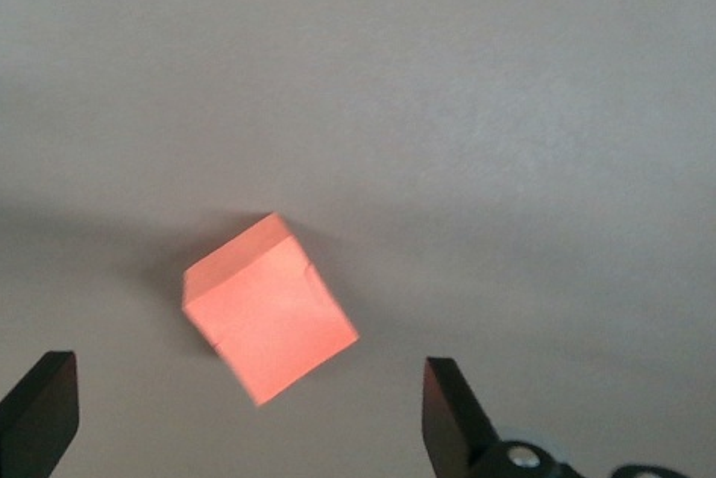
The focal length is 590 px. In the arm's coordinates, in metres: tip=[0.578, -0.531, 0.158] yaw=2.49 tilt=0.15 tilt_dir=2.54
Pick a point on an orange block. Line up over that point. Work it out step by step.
Orange block: pixel (269, 307)
Spot straight below the gripper: (230, 286)
Error right in the image ≈ 0.018 m
Error up in the image ≈ -0.010 m
Image right, in the arm's axes = (cos(yaw), sin(yaw)) = (cos(2.49), sin(2.49)) = (-0.795, 0.606)
Image up, in the arm's axes = (-sin(yaw), cos(yaw)) = (-0.606, -0.795)
Move = error right * image right + error up * image up = 0.018 * (-0.795, 0.606) + (-0.010) * (-0.606, -0.795) = (-0.008, 0.019) m
Target = tip + move = (0.578, -0.531) + (-0.008, 0.019) = (0.570, -0.512) m
Length of the move = sqrt((-0.008)^2 + 0.019^2) = 0.021 m
Lined up already (within 0.02 m)? 0.021 >= 0.02, so no
